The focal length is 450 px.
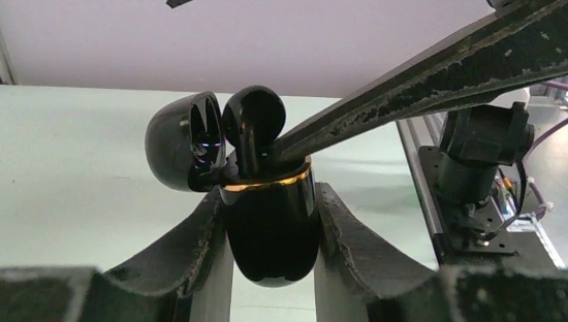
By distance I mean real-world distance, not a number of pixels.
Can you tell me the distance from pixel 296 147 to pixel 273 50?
0.701m

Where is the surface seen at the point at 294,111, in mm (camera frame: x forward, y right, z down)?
(735, 18, -82)

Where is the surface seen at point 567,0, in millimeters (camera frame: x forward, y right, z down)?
(81, 53, -30)

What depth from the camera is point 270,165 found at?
115 mm

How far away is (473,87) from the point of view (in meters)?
0.094

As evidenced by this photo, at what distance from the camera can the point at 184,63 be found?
807mm

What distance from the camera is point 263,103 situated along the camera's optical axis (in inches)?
4.61

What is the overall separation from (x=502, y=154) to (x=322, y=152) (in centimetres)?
24.7

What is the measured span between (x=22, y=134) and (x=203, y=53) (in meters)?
0.322

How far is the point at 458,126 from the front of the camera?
474 millimetres

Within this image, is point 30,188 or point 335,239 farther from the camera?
point 30,188

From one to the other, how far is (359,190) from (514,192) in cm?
19.7

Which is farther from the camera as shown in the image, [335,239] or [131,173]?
[131,173]

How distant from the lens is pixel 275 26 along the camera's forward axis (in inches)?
29.87

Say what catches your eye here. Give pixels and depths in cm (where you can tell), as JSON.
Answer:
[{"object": "black earbud", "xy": [253, 118], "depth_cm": 11.6}, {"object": "glossy black charging case", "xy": [267, 237]}]

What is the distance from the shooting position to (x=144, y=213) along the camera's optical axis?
0.535 m

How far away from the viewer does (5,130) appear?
2.202 ft

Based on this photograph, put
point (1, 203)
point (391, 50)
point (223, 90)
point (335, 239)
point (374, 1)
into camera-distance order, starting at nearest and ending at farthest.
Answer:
1. point (335, 239)
2. point (1, 203)
3. point (374, 1)
4. point (391, 50)
5. point (223, 90)
